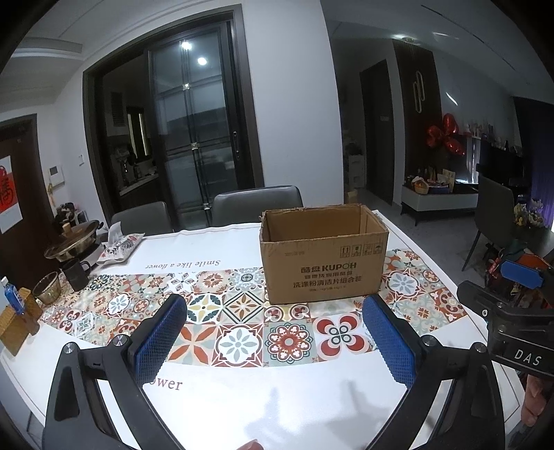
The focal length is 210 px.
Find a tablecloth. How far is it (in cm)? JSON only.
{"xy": [222, 398], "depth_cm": 24.5}
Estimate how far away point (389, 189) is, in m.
2.688
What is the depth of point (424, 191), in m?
1.877
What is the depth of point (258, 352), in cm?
32.4
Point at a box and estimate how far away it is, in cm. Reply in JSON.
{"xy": [324, 256], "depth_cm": 35.7}
